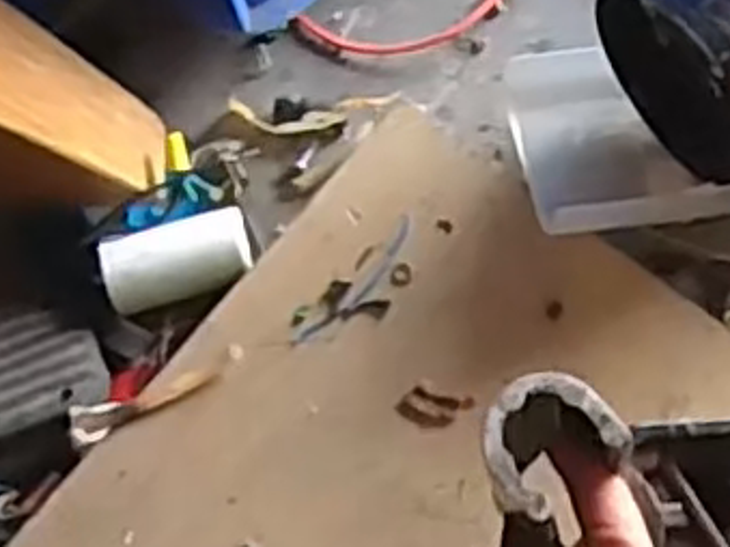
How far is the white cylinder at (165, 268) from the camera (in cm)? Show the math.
Opposite edges: (102, 281), (251, 242)
Actual size ~ 6.3 cm
Size in the image = sqrt((251 - 102)**2 + (281 - 242)**2) = 154 px
Focal length ~ 1260 px
Distance = focal length * actual size / size in the image = 1260 * 6.3 / 154 = 51.5 cm
